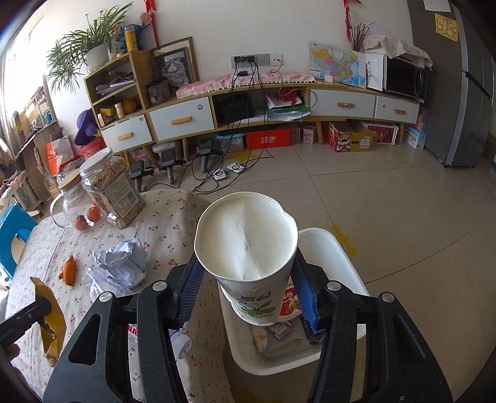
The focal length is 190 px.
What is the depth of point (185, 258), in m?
0.286
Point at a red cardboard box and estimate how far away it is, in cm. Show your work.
Pixel: (278, 137)
Opposite edges: (246, 141), (290, 136)
Apparent size = √((290 - 246)² + (141 - 136)²) = 44 px
Real size ≈ 27.7 cm
Depth = focal length · real size / apparent size = 190 · 27.7 / 44 = 119.6 cm
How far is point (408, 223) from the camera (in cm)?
60.5
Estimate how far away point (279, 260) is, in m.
0.086
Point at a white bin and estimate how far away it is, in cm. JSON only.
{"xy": [321, 249], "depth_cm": 35.2}
